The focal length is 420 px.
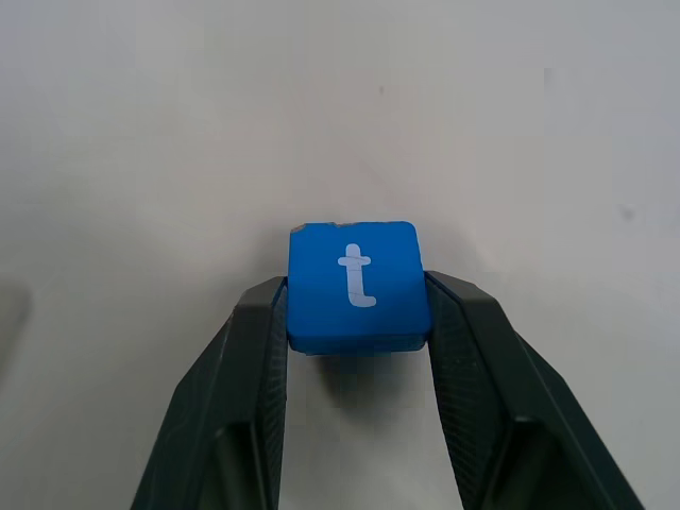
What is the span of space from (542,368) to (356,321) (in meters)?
0.04

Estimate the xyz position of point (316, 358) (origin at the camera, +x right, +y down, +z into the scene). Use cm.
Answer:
(-0.5, 2.6, 10.5)

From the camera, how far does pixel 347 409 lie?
98 millimetres

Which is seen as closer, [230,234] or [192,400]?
[192,400]

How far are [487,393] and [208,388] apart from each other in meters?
0.04

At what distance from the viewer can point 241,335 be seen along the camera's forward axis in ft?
0.23

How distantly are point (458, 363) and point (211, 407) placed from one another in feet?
0.14

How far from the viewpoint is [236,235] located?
119 millimetres

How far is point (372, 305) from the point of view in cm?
9.3

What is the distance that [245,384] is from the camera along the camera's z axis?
6.3cm

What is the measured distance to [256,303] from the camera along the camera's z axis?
0.257 ft

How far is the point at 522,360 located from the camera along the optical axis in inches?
2.53

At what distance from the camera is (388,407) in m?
0.10

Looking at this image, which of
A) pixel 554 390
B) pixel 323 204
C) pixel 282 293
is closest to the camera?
pixel 554 390

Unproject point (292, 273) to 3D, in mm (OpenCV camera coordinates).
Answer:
(-10, 4, 98)

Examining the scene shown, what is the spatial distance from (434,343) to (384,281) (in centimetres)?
1.8

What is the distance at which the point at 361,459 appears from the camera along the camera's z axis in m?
0.09

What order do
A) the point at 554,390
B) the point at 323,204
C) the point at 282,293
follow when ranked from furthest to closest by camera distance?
the point at 323,204, the point at 282,293, the point at 554,390

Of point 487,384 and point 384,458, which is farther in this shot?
point 384,458

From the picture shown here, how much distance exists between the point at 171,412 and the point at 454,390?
0.157 feet

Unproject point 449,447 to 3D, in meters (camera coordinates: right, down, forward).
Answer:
(0.022, 0.037, 0.079)

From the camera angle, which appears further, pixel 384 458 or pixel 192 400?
pixel 384 458

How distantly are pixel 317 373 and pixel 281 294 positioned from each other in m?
0.03
